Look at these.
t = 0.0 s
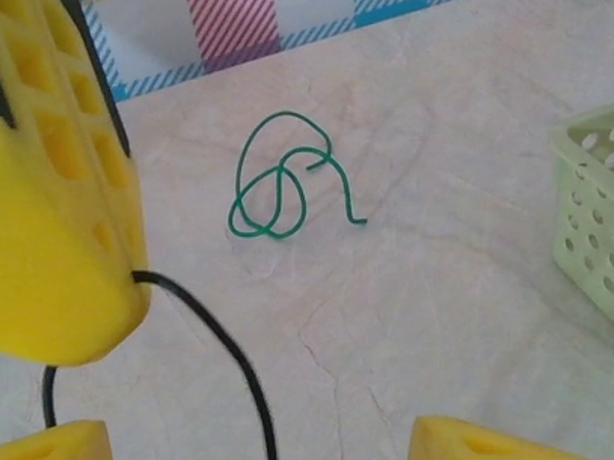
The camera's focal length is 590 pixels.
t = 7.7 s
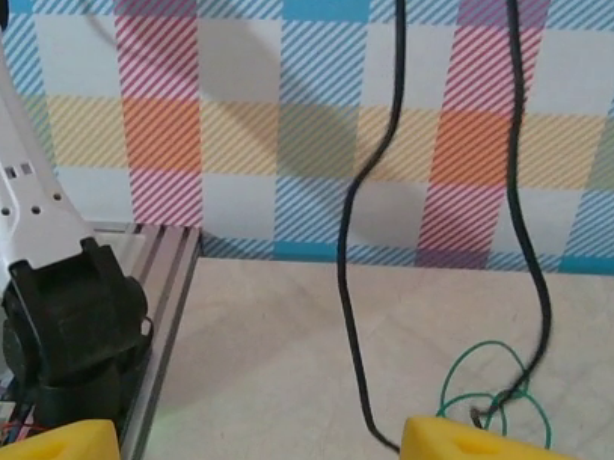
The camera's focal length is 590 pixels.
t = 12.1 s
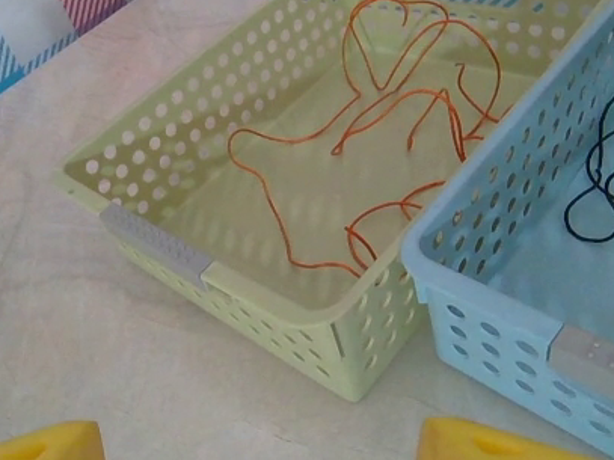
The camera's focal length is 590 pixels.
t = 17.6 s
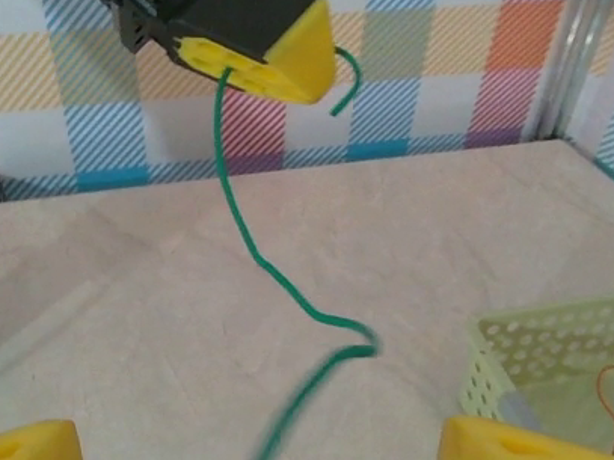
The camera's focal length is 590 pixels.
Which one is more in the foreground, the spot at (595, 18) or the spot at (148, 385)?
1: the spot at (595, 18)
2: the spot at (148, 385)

2

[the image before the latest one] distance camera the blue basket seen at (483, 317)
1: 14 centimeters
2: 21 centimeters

2

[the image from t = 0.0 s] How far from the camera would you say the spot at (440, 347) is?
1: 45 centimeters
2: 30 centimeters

2

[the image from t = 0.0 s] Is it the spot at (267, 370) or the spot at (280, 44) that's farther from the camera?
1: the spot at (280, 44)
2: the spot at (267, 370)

1

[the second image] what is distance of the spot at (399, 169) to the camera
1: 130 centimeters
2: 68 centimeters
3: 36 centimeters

2

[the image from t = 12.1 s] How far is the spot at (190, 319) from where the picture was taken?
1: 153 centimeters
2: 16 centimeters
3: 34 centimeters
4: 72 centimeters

3

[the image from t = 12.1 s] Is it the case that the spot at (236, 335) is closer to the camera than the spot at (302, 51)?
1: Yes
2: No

1

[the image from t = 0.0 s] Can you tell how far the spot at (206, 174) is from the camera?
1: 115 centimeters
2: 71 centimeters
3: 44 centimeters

3

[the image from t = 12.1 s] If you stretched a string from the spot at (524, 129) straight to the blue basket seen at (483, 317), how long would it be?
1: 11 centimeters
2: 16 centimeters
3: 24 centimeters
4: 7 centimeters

1

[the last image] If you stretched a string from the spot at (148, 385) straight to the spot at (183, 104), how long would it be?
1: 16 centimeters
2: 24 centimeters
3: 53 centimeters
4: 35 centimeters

4

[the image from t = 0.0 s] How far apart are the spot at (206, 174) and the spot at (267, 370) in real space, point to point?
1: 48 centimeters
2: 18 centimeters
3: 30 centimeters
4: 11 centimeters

2

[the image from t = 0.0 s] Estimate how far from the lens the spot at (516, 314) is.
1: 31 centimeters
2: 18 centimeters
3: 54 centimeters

1

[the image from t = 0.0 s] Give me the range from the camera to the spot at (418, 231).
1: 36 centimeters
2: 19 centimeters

1

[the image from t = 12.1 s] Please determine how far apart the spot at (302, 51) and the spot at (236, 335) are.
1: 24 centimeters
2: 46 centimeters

1

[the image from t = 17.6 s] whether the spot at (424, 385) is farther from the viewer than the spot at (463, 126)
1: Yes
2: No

2

